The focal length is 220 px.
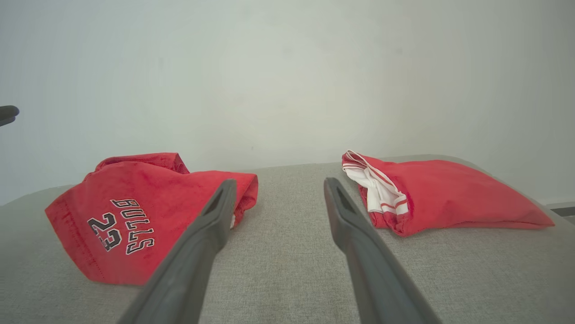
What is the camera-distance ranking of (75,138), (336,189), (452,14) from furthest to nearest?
1. (75,138)
2. (452,14)
3. (336,189)

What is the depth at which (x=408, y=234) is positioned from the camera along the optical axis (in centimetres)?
23.8

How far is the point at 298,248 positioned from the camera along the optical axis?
24.9 centimetres

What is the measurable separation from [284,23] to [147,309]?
580mm

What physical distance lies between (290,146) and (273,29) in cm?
28.0

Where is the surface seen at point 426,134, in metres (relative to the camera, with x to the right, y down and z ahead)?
(0.365, -0.115, 0.578)

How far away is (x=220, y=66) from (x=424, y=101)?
0.51m

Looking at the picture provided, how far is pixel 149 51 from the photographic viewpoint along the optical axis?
0.52m

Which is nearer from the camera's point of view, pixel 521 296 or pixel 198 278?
pixel 198 278

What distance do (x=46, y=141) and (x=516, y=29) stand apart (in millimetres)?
1294

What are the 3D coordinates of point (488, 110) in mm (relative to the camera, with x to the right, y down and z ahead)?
(511, -172, 543)

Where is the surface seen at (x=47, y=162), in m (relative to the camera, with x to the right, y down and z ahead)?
(-0.769, -0.049, 0.661)

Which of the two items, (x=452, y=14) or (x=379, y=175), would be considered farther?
(x=452, y=14)

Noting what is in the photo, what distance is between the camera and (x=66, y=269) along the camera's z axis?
0.25 metres

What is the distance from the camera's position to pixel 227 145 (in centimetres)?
61.5

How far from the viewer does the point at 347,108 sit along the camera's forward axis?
0.56m

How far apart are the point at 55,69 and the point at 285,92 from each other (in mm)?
615

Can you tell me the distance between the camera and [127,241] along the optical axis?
0.688 feet

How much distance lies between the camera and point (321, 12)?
0.48m

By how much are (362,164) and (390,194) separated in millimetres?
97

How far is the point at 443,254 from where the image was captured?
22.5 cm

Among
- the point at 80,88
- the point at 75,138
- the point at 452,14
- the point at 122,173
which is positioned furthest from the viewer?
the point at 75,138

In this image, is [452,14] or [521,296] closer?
[521,296]
